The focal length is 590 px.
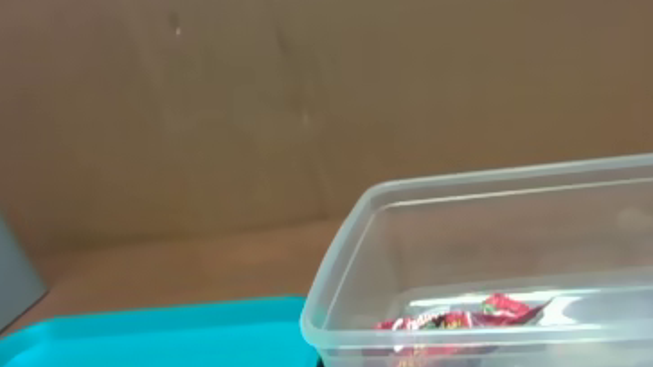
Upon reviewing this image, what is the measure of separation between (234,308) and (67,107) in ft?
1.054

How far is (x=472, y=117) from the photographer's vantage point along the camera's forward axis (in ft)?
1.900

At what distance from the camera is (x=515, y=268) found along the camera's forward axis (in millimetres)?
420

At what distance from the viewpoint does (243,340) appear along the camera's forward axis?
0.459 metres

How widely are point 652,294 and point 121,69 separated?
21.08 inches

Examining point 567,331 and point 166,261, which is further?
point 166,261

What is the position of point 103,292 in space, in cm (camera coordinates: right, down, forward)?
(-22.2, 11.0, 60.7)

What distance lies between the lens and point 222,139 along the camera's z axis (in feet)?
2.102

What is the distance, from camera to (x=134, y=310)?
0.558 meters

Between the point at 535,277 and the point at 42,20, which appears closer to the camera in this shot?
the point at 535,277

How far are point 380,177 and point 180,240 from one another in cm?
24.4

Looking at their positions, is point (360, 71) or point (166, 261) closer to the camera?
point (360, 71)

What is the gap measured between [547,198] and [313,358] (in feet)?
0.656

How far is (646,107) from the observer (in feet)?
1.777

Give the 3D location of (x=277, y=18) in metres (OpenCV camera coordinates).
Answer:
(-0.044, -0.155, 0.578)

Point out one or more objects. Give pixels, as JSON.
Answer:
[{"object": "clear bin", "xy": [635, 326]}]

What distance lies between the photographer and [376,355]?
0.837ft

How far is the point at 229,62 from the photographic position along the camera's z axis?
60.5 centimetres
